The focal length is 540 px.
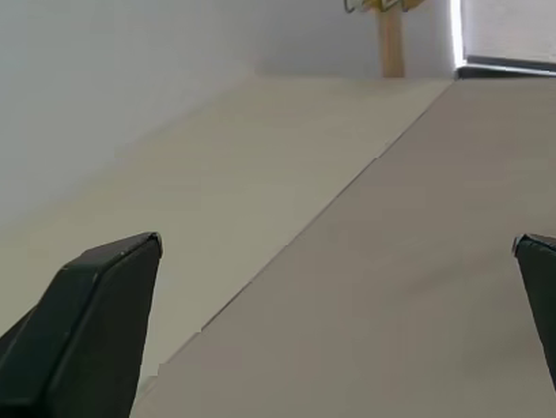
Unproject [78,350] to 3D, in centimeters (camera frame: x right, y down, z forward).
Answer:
(-2.5, 1.7, 6.6)

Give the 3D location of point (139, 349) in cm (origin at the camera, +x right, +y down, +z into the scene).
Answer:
(-2.3, 2.3, 8.9)

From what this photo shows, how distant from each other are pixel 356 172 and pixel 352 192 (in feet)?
0.117

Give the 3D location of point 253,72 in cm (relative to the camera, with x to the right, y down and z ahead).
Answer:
(-3.8, -21.6, 84.9)

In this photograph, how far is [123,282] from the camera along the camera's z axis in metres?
0.082

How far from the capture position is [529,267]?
98mm

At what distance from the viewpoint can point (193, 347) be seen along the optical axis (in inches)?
14.94

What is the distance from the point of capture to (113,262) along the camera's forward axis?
3.20 inches

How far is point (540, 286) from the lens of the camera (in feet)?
0.311

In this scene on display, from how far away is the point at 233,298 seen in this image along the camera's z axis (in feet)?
1.393

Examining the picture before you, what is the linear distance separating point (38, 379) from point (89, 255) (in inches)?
1.13

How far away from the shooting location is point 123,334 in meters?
0.081

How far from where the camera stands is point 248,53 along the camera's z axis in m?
0.834

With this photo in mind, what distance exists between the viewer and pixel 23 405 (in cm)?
5.8

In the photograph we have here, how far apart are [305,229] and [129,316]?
1.318 ft
